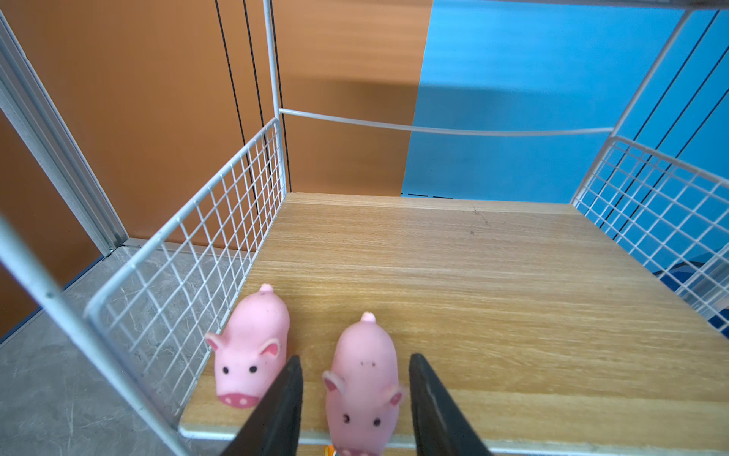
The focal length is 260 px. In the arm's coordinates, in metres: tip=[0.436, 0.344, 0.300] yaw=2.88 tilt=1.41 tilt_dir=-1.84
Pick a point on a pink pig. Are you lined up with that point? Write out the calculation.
Pink pig: at (363, 395)
Where the gripper would land, going straight down: (352, 380)
Error right in the picture ~ 0.003 m
Error up in the picture ~ -0.004 m
Picture right, in the arm's axes = (cos(yaw), sin(yaw)) = (cos(2.88), sin(2.88)) = (-0.966, 0.259)
Picture up, in the arm's axes = (-sin(yaw), cos(yaw)) = (-0.259, -0.966)
Move = error right * picture right + error up * picture up = 0.003 * (-0.966, 0.259) + (-0.004) * (-0.259, -0.966) = (-0.002, 0.005) m
Target = tip + move = (0.436, 0.344) + (-0.002, 0.005) = (0.434, 0.349) m
Length of the move = sqrt((-0.002)**2 + 0.005**2) = 0.005 m
Lined up (within 0.02 m)? 0.005 < 0.02, so yes
